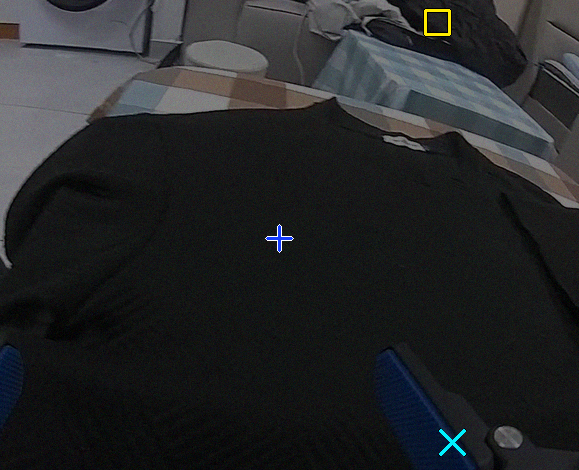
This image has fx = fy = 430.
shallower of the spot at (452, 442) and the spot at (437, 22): spot at (452, 442)
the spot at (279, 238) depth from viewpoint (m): 0.300
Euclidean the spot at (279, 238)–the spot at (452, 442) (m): 0.228
